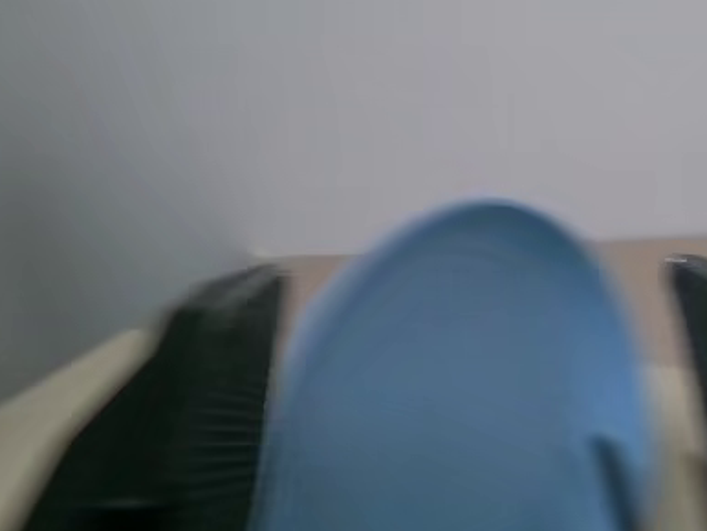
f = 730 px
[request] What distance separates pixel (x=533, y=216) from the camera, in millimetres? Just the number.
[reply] 234
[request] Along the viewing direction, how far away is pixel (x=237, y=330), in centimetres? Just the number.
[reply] 8.1
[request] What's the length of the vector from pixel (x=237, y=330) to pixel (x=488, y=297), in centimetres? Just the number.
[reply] 16.1
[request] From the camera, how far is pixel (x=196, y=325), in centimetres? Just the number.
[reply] 7.9
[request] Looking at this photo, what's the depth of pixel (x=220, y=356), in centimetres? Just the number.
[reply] 7.6
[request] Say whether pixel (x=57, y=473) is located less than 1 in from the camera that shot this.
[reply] no
